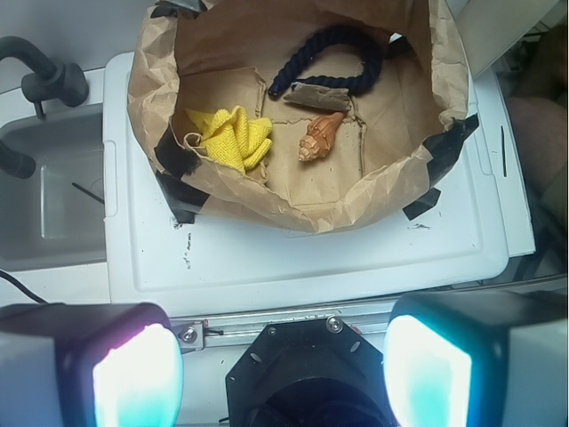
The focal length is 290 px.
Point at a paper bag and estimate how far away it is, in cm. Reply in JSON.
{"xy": [210, 61], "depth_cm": 30.0}
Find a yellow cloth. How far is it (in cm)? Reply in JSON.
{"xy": [236, 141], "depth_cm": 26.3}
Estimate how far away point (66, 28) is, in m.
0.301
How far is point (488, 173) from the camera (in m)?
0.290
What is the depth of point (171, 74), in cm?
19.5
